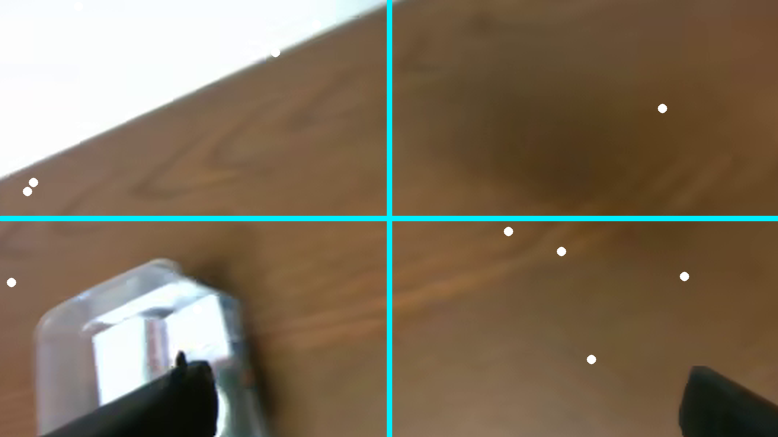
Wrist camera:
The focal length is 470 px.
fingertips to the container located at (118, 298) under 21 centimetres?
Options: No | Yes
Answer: No
